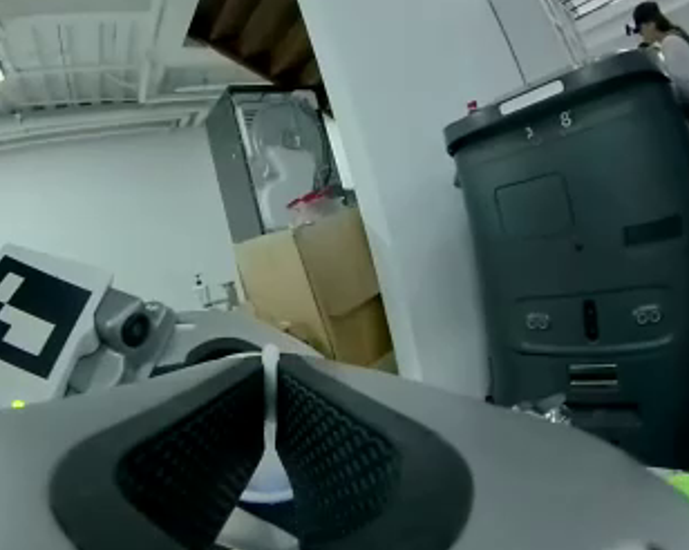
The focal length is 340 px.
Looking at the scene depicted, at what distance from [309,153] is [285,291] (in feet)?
3.374

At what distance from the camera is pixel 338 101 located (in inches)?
34.58

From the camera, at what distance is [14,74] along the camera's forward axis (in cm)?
147.8

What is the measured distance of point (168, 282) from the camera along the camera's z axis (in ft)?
10.123

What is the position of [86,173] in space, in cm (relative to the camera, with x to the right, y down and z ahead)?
(-249.2, -89.1, 257.1)

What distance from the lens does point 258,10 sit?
167.3cm

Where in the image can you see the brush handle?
[269,439]

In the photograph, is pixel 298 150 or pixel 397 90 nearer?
pixel 397 90

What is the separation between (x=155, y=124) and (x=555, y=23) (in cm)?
341.3

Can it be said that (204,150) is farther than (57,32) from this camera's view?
Yes

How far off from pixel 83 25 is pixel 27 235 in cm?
201.6

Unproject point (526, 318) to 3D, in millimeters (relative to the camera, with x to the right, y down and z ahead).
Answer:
(421, 112, 780)

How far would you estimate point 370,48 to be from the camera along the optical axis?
89.2cm

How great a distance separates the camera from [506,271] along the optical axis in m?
0.792

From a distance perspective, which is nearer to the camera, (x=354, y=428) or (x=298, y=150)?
(x=354, y=428)

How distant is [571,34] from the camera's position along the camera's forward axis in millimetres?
1583

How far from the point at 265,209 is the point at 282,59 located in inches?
51.77

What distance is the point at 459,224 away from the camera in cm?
109.5
